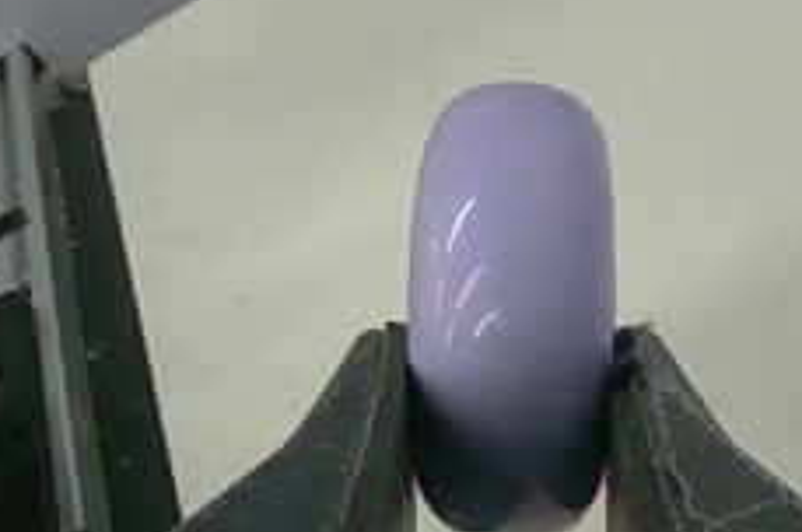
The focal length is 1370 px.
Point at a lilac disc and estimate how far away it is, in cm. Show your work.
Location: (509, 320)
Edge pixels: (408, 313), (614, 313)
Size in pixels = 614 − 408 = 206 px
True size ≈ 2.0 cm
Distance = focal length × true size ÷ size in pixels = 1370 × 2.0 ÷ 206 = 13.3 cm
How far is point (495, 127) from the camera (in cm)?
14.0
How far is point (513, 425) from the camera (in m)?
0.125
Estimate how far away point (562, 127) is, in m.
0.141
